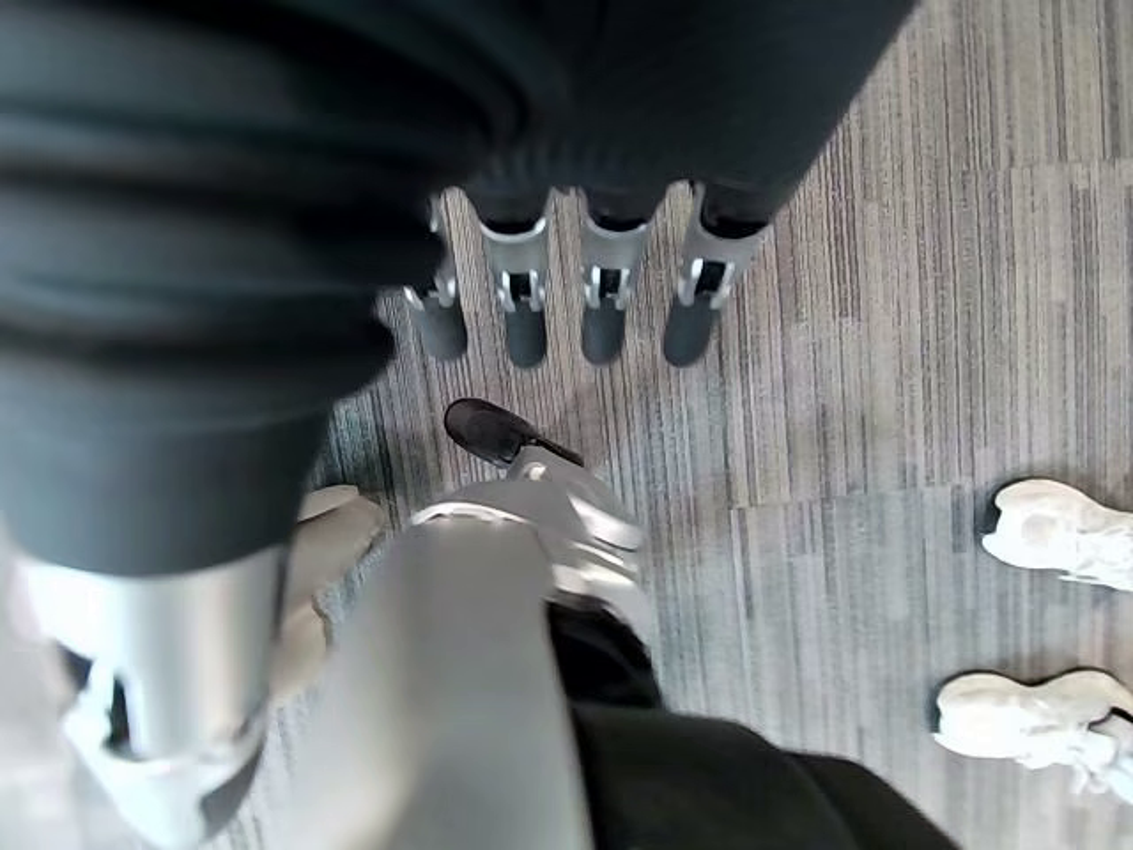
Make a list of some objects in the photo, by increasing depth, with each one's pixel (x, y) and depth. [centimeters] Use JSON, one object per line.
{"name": "white sneaker", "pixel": [1047, 525], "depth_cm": 57.7}
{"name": "white sneaker", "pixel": [1082, 721], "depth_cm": 59.9}

